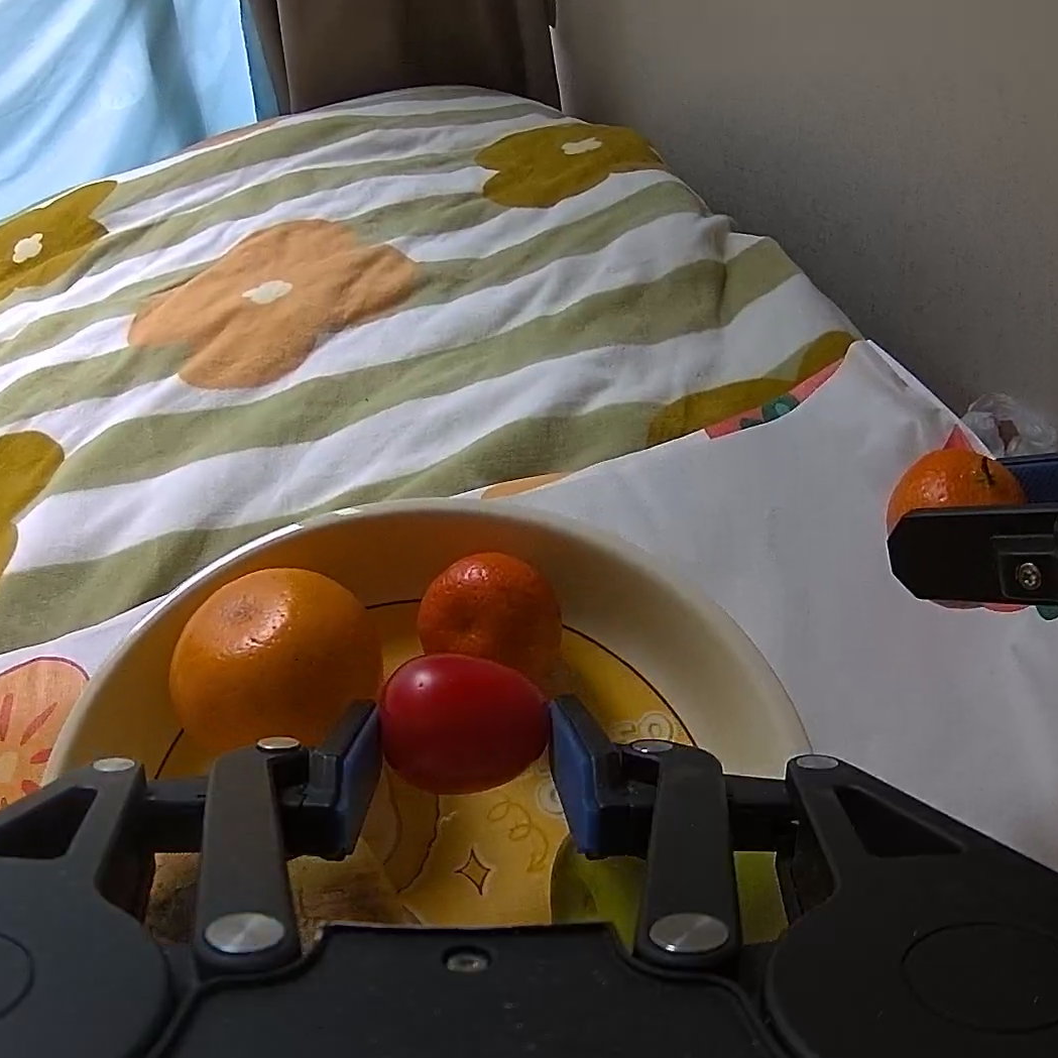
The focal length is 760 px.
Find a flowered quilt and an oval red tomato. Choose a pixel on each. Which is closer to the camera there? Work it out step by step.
Flowered quilt: at (427, 290), depth: about 68.6 cm
Oval red tomato: at (460, 722), depth: about 13.8 cm
Compare the depths: 13.8 < 68.6
Answer: oval red tomato
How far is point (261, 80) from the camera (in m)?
1.16
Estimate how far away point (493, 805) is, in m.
0.20
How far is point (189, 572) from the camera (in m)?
0.51
